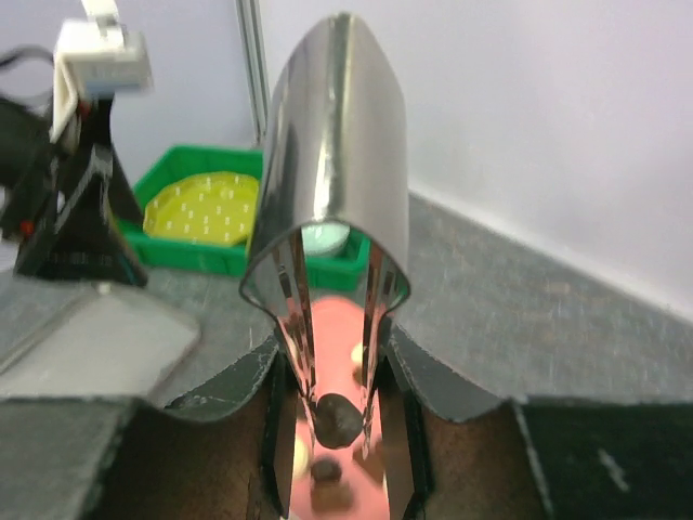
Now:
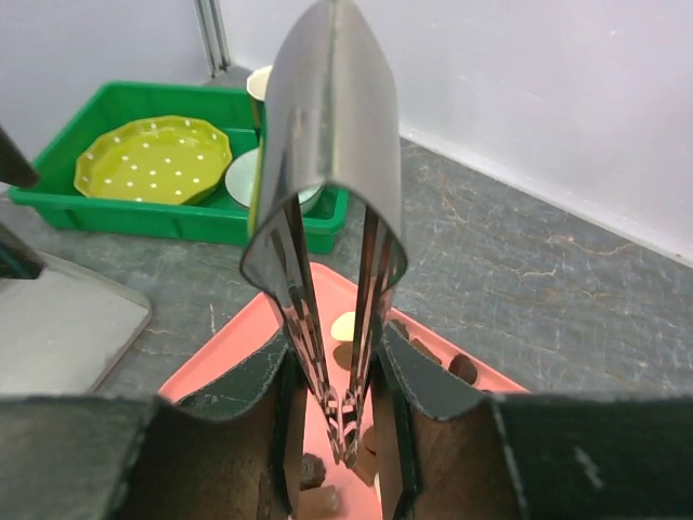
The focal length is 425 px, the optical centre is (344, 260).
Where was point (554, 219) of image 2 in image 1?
[553, 270]
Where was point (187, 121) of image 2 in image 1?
[237, 177]
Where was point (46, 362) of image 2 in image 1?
[112, 369]
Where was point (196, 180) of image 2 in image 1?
[242, 225]
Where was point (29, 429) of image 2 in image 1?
on the gripper
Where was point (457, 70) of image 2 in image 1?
[466, 142]
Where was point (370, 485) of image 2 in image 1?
[379, 489]
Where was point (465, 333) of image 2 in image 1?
[468, 363]
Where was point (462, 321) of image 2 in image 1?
[466, 353]
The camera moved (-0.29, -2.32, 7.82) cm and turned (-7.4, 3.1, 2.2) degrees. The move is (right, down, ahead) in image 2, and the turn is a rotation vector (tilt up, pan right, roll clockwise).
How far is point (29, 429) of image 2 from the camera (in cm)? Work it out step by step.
Same point in image 1: it moves with the camera, so can't triangulate
Estimated depth: about 3.2 cm
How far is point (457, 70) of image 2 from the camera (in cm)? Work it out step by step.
Same point in image 1: (466, 142)
Lens distortion: small
With the camera's turn undone = (466, 142) rotated by (7.4, -3.1, -2.2) degrees = (441, 78)
Parallax in x = 441 - 457 = -16 px
Pixels from centre = 441 - 344 = 97 px
Depth = (focal length * move right - pixels from centre * move ahead) / parallax = (425 * (-0.29) - 97 * 7.82) / (-16) = (-123.25 - 758.54) / (-16) = -881.79 / (-16) = 55.1 cm
